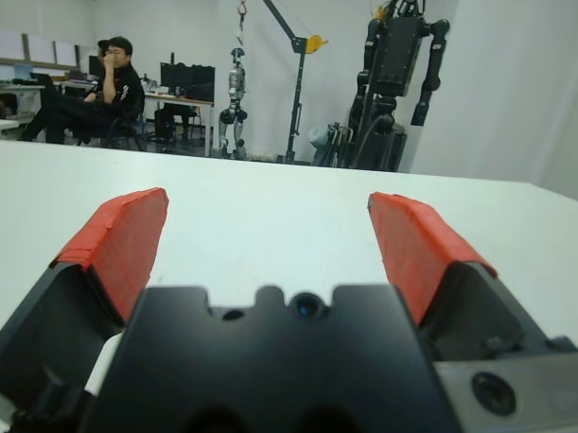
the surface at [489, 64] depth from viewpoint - 241.3 centimeters.
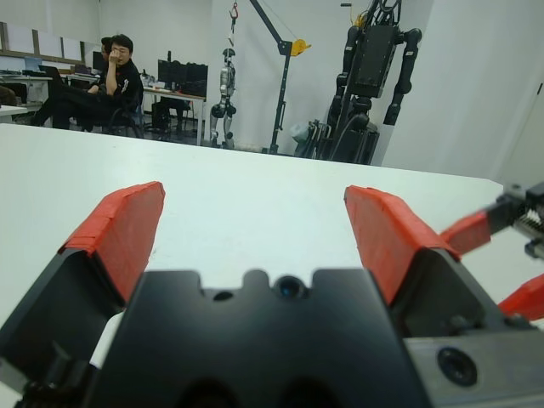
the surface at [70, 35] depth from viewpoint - 341.4 centimeters.
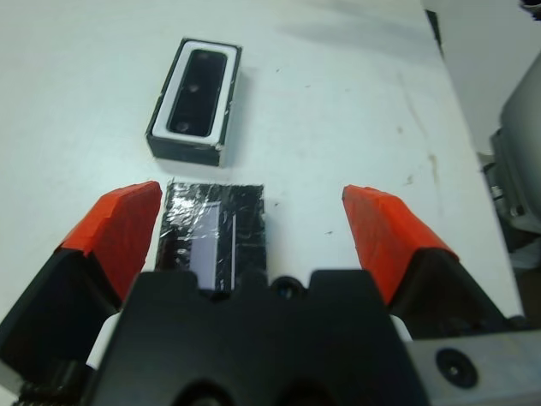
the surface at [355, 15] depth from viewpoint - 33.8 centimeters.
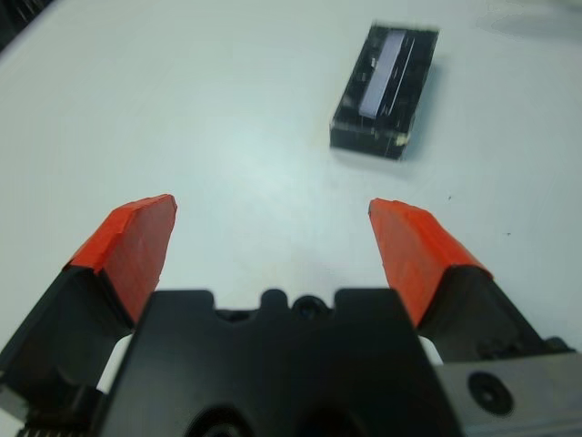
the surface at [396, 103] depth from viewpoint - 21.4 centimeters.
